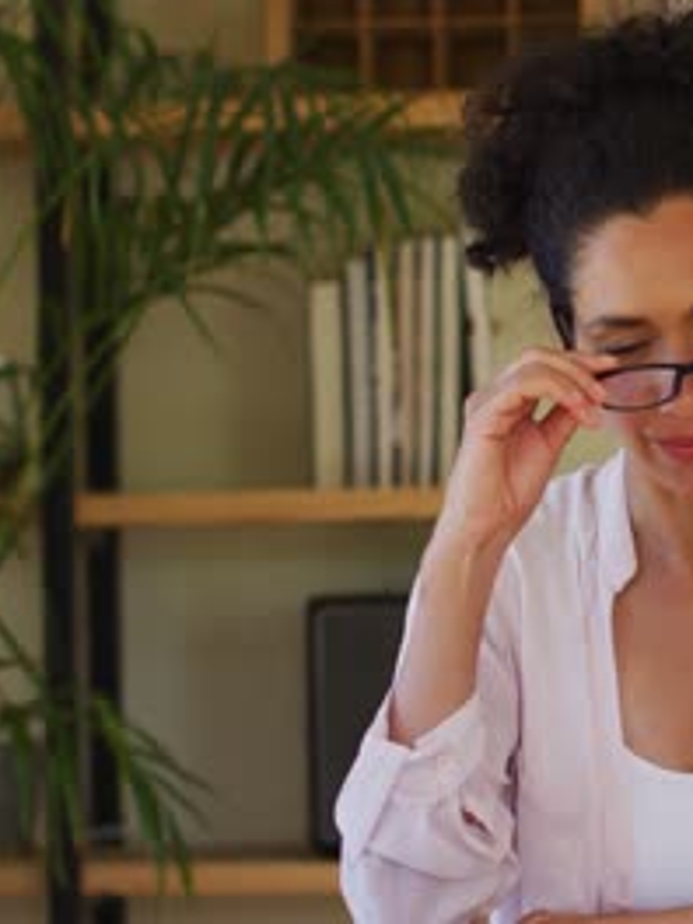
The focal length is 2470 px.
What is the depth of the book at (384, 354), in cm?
291.4
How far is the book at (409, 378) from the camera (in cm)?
290.8
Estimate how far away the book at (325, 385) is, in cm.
293.6
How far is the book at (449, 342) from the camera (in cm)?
290.6
